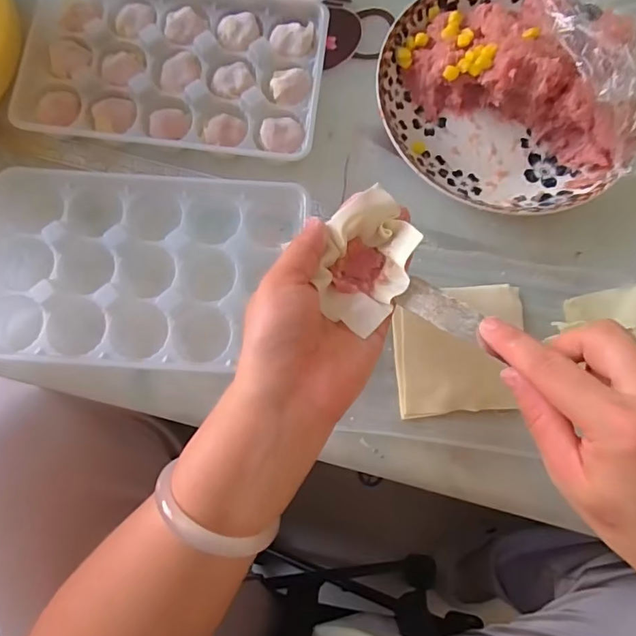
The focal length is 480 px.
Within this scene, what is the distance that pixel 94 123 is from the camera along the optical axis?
35.5cm

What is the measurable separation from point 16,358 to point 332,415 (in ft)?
0.719

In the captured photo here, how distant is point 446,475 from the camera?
0.342 m

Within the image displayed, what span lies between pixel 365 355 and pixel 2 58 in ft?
1.148

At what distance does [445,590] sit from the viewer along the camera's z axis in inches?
27.41

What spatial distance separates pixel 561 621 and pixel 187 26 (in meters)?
0.585

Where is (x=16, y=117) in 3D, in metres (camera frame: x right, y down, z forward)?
(-0.225, -0.149, 0.344)

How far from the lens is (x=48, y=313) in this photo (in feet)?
1.061

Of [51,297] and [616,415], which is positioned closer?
[616,415]

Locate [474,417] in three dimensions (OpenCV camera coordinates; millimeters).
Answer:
(109, 70, 338)

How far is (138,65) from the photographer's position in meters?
0.366

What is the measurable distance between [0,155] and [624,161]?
0.468 metres

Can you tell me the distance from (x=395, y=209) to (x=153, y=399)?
203 millimetres

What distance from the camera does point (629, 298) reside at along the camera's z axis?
0.350 meters

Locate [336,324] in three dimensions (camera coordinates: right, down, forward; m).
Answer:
(0.010, 0.003, 0.271)

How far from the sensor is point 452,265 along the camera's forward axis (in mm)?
363

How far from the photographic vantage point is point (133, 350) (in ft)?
1.085

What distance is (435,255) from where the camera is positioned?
14.21 inches

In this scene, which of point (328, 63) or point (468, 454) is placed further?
point (328, 63)

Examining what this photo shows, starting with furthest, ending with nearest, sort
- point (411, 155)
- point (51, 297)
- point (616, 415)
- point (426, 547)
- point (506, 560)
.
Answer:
point (426, 547), point (506, 560), point (411, 155), point (51, 297), point (616, 415)

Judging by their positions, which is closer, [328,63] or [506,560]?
[328,63]

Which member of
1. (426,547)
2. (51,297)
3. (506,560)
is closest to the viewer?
(51,297)

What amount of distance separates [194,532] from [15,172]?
285 mm
